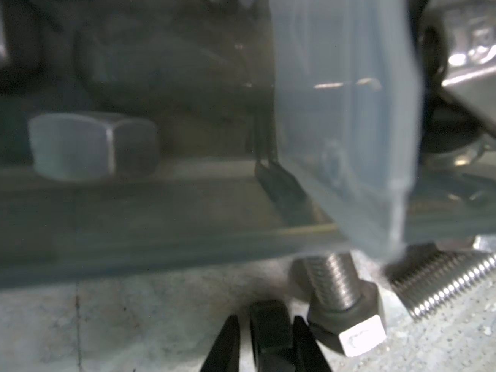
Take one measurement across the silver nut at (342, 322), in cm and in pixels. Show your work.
True size ≈ 2.4 cm
Endpoints: (312, 332), (383, 310)
Size in the image = sqrt((383 - 312)^2 + (332 - 310)^2) = 74 px
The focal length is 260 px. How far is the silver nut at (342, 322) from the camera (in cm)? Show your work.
Depth = focal length * true size / size in the image = 260 * 2.4 / 74 = 8.4 cm
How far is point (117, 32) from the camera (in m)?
0.067
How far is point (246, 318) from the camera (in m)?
0.097
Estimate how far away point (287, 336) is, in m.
0.087
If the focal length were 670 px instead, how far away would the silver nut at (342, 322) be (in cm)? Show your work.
Depth = focal length * true size / size in the image = 670 * 2.4 / 74 = 21.7 cm
